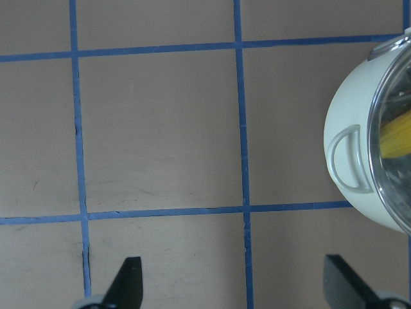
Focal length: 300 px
Q1. 300 mm forward along the gripper axis — would that still leave it short of the pot at 350,158? True or false?
A1. False

Q2. Estimate the sideways and vertical offset of the pot at 350,158 from the gripper's line of sight.
A2. 142 mm to the right, 38 mm up

